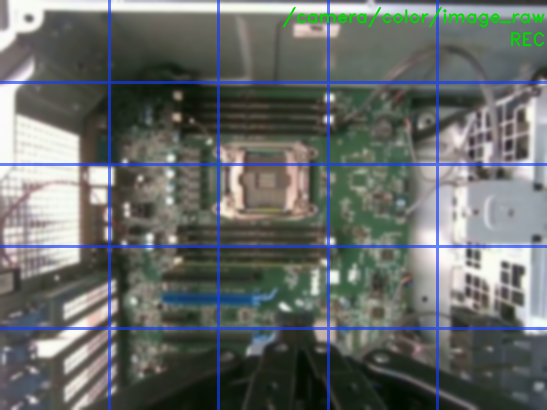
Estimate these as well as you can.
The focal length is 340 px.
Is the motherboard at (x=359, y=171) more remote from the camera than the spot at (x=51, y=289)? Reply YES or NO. YES
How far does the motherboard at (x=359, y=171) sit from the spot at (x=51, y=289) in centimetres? 28.4
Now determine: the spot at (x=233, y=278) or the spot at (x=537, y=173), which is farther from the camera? spot at (x=233, y=278)
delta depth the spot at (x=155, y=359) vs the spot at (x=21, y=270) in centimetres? 11.3
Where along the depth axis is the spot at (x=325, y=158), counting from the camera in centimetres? 33.7
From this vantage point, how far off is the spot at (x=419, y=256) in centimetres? 35.4
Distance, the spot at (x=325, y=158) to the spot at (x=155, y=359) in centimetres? 26.5
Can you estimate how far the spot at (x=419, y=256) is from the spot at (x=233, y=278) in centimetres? 19.5
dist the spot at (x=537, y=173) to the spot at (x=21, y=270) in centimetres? 38.9
